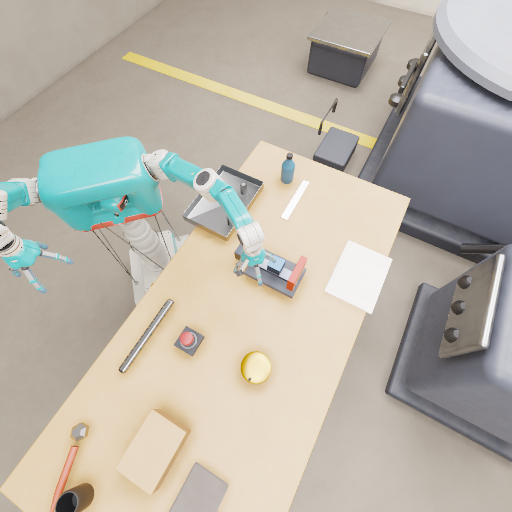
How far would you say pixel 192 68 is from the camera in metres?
3.344

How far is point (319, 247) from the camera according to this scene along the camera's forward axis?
4.670ft

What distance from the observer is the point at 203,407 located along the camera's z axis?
1.120 meters

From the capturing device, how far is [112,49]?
352.1cm

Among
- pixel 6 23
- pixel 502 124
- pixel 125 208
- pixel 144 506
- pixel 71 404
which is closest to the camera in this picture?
pixel 144 506

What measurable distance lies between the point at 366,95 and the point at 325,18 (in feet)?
2.933

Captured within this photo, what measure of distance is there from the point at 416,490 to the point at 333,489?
45.6 cm

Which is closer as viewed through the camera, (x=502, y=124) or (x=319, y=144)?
(x=502, y=124)

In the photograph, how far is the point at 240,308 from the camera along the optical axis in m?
1.291

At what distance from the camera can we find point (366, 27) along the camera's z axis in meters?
2.987

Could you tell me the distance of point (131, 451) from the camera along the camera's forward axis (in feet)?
3.226

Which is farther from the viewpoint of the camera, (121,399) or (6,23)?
(6,23)

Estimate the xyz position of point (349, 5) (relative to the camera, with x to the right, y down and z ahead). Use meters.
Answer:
(1.245, -3.336, 3.934)

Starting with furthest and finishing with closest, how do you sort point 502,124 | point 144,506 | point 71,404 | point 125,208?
point 502,124 → point 125,208 → point 71,404 → point 144,506

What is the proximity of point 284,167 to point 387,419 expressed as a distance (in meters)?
1.598

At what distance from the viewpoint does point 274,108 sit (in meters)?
3.023

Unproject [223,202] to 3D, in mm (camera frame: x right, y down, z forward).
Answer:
(-104, -171, 946)

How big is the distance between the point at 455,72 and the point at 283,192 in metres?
1.223

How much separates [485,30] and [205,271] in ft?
6.719

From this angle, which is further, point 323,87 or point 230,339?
point 323,87

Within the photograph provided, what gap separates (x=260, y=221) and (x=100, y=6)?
3.690 m

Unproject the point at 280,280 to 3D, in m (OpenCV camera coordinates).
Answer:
(0.108, 0.108, 1.304)

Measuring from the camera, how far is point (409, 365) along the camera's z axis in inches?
70.63
